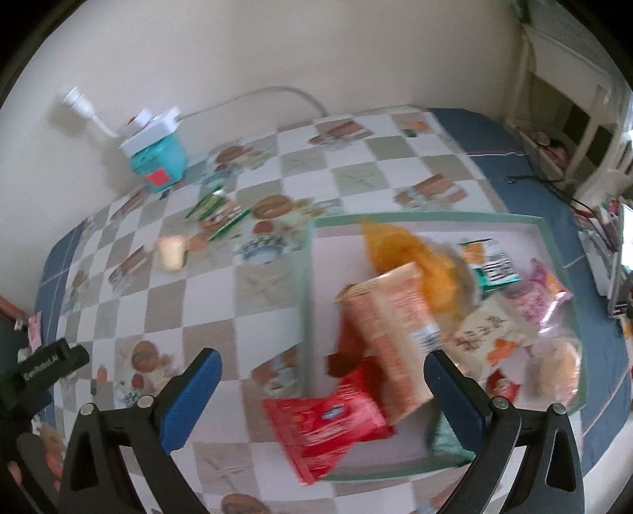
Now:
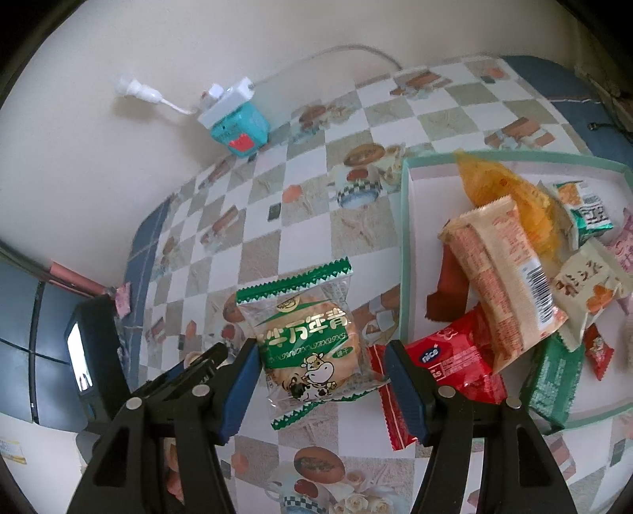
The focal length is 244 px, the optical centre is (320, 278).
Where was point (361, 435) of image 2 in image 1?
[278, 481]
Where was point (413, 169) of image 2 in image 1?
[318, 228]
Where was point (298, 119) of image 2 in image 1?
[215, 159]
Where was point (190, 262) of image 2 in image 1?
[99, 302]
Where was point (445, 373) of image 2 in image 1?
[347, 428]
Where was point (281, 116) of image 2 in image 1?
[199, 152]
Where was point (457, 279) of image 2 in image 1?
[354, 342]
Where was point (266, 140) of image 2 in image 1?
[181, 177]
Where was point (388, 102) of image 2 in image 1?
[305, 151]
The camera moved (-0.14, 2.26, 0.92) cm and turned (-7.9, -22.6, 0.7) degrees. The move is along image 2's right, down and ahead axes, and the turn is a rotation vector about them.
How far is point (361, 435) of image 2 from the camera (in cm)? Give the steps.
Same point in image 1: (278, 481)
Lens distortion: too large to triangulate
Depth by eye ≈ 17.2 cm
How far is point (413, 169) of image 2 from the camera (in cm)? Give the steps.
Same point in image 1: (318, 228)
Lens distortion: too large to triangulate
Depth by eye ≈ 20.7 cm
